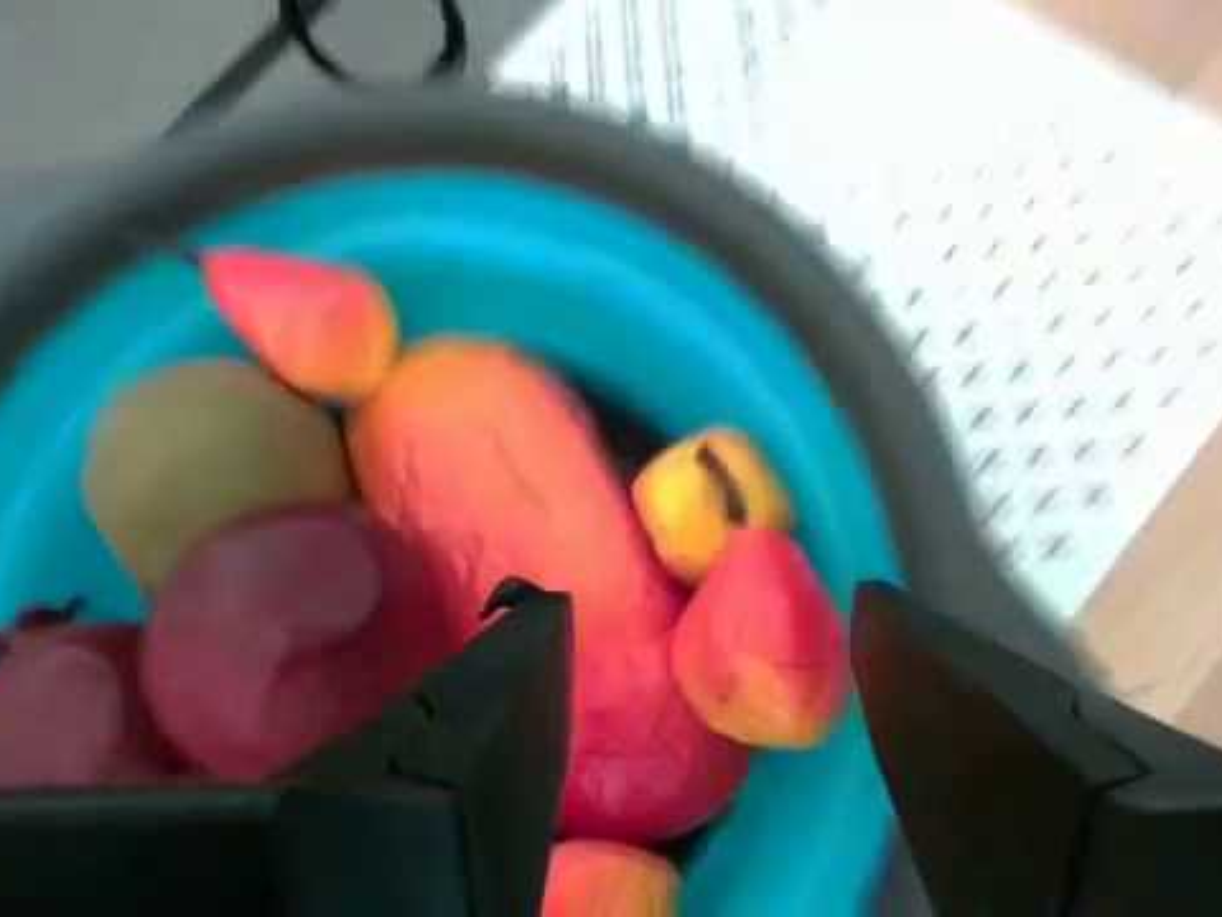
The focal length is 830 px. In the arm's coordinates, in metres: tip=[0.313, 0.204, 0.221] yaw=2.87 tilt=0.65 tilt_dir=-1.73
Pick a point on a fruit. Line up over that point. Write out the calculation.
Fruit: pixel (215, 449)
Where the gripper would land: (709, 629)
Offset right in the picture ≈ -0.090 m
Offset up in the picture ≈ 0.034 m
Picture right, in the arm's axes = (cos(yaw), sin(yaw)) = (cos(2.87), sin(2.87)) = (-0.963, 0.268)
Picture up, in the arm's axes = (-sin(yaw), cos(yaw)) = (-0.268, -0.963)
Move = offset right × picture right + offset up × picture up = -0.090 × (-0.963, 0.268) + 0.034 × (-0.268, -0.963) = (0.078, -0.057) m
Target = tip + move = (0.313, 0.204) + (0.078, -0.057) = (0.391, 0.147) m
Distance to move = √(0.078² + (-0.057)²) = 0.097 m
Lined up to begin with (within 0.02 m)? 0.097 ≥ 0.02, so no
